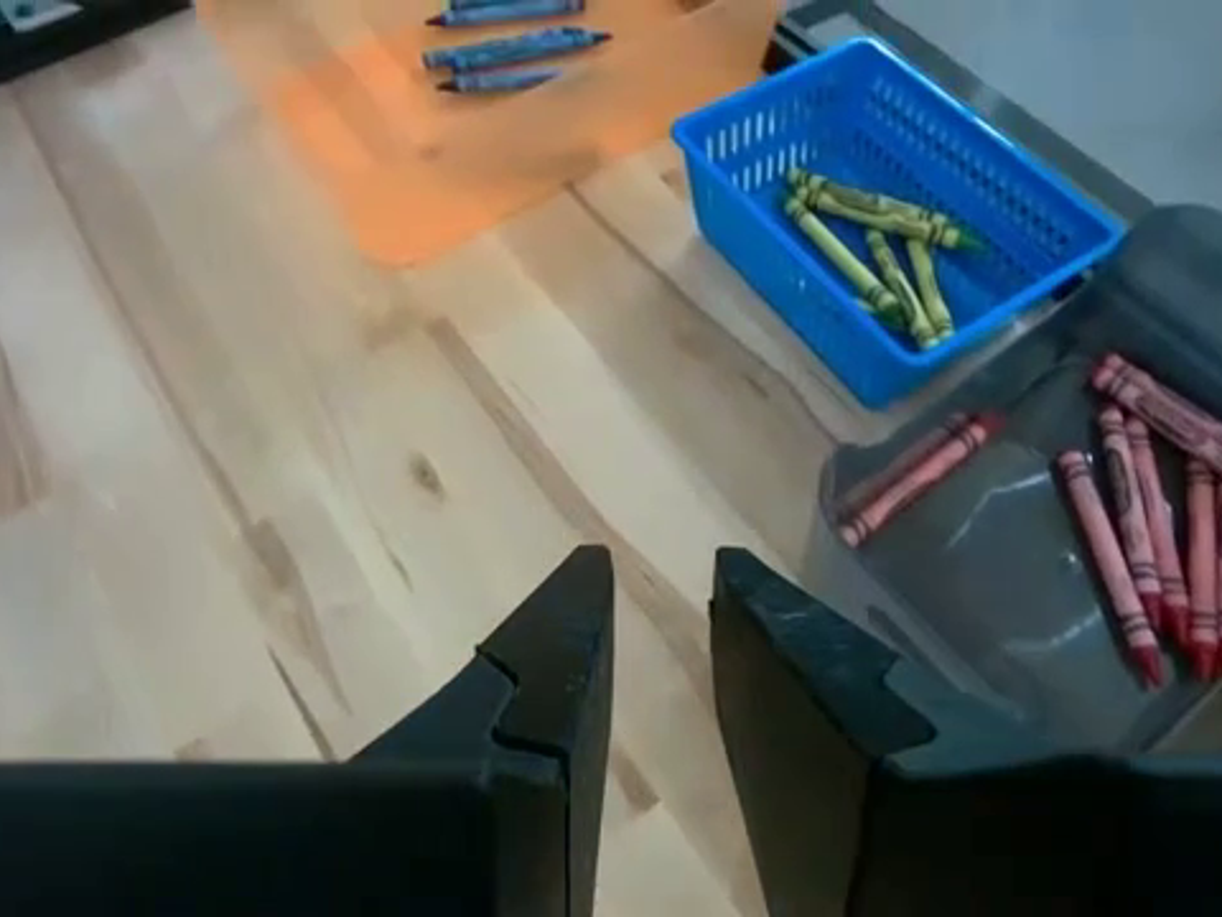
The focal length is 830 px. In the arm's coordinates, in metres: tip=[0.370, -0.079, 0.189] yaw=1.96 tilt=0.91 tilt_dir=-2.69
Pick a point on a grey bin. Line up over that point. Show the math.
Grey bin: at (1215, 332)
Spot straight below the gripper: (678, 813)
Error right in the picture ~ 0.205 m
Error up in the picture ~ 0.154 m
Picture right, in the arm's axes = (cos(yaw), sin(yaw)) = (cos(1.96), sin(1.96)) = (-0.379, 0.925)
Picture up, in the arm's axes = (-sin(yaw), cos(yaw)) = (-0.925, -0.379)
Move = error right * picture right + error up * picture up = 0.205 * (-0.379, 0.925) + 0.154 * (-0.925, -0.379) = (-0.220, 0.131) m
Target = tip + move = (0.370, -0.079) + (-0.220, 0.131) = (0.150, 0.052) m
Length of the move = sqrt((-0.220)**2 + 0.131**2) = 0.256 m
Already lined up (within 0.02 m)? 0.256 >= 0.02, so no
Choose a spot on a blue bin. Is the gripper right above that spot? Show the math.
Blue bin: at (1039, 189)
Spot straight below the gripper: (678, 813)
Error right in the picture ~ 0.157 m
Error up in the picture ~ 0.223 m
Picture right, in the arm's axes = (cos(yaw), sin(yaw)) = (cos(1.96), sin(1.96)) = (-0.379, 0.925)
Picture up, in the arm's axes = (-sin(yaw), cos(yaw)) = (-0.925, -0.379)
Move = error right * picture right + error up * picture up = 0.157 * (-0.379, 0.925) + 0.223 * (-0.925, -0.379) = (-0.266, 0.061) m
Target = tip + move = (0.370, -0.079) + (-0.266, 0.061) = (0.104, -0.018) m
Length of the move = sqrt((-0.266)**2 + 0.061**2) = 0.273 m
Lined up (within 0.02 m)? 0.273 >= 0.02, so no
